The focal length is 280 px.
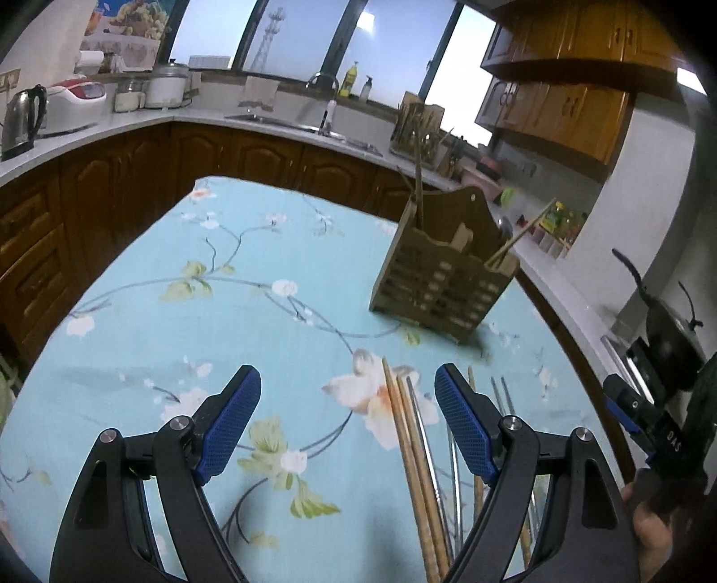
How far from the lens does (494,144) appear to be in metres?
1.639

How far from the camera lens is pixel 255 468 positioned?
157mm

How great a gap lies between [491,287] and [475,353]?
0.099 m

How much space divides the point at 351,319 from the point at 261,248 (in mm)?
161

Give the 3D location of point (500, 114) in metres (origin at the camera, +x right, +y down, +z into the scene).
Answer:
(0.931, -1.080, 1.200)

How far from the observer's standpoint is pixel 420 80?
1.435m

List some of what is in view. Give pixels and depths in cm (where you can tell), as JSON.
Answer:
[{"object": "black pan", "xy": [668, 332]}, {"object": "light-blue floral cloth", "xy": [179, 314], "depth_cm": 23.4}, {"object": "wooden slatted utensil holder", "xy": [442, 280], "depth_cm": 30.2}, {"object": "white counter", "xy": [135, 126], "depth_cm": 71.3}, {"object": "sink", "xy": [308, 129]}]

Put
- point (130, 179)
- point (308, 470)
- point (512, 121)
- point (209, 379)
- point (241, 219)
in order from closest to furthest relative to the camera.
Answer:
point (308, 470) < point (209, 379) < point (241, 219) < point (130, 179) < point (512, 121)

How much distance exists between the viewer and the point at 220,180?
50.9 cm

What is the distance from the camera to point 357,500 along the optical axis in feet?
0.523

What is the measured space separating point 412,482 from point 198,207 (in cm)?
47.3

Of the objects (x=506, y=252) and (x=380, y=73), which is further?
(x=380, y=73)

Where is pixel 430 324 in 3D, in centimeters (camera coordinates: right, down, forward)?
(10.9, 3.8, 34.0)

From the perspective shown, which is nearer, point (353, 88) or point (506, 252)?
point (506, 252)

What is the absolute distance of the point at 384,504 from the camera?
16.1 centimetres

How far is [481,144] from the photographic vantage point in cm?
161.8

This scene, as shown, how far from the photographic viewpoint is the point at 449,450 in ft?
0.701

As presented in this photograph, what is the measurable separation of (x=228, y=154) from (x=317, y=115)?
2.242ft
